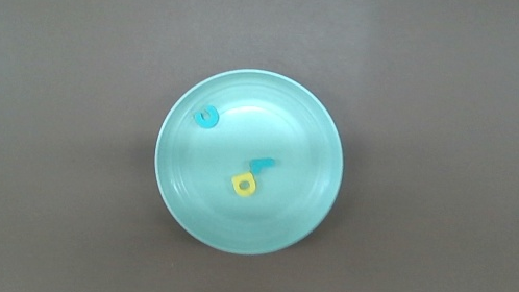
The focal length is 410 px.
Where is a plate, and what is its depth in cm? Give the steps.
Location: (248, 157)
Edges: (155, 162), (342, 162)
Apparent span = 342 − 155 = 187 px
Actual span ≈ 19.7 cm
Distance from the camera = focal length × actual span ÷ apparent span = 410 × 19.7 ÷ 187 = 43.2 cm
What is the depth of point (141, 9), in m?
0.431
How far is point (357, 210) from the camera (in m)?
0.455
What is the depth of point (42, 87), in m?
0.447
